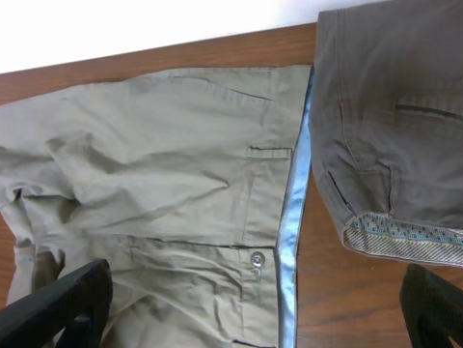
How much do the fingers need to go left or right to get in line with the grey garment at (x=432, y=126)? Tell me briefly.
From here, 155 millimetres to the right.

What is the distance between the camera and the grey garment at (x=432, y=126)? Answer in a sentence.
The grey garment at (x=432, y=126) sits about 276 millimetres away.

